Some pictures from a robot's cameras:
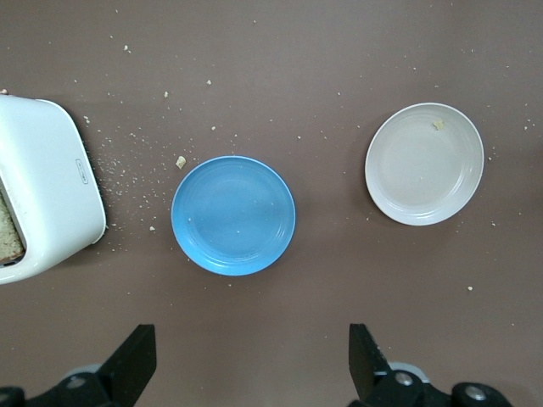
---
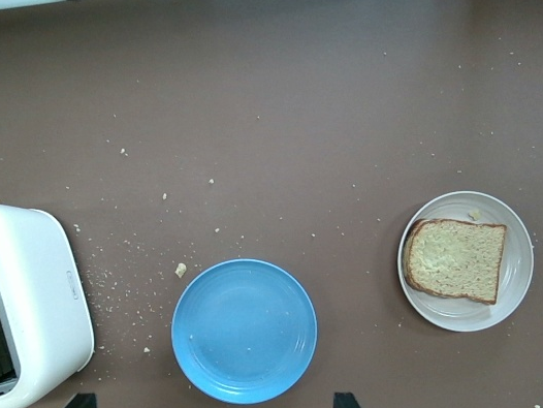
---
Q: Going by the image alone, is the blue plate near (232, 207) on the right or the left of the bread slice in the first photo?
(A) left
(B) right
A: (B) right
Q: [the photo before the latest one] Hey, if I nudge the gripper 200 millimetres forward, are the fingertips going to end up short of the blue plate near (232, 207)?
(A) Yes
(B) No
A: (A) Yes
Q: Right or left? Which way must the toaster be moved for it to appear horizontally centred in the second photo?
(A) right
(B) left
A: (A) right
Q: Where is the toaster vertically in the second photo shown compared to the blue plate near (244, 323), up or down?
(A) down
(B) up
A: (B) up
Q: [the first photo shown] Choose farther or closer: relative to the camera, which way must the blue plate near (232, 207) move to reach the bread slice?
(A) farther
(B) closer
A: (B) closer
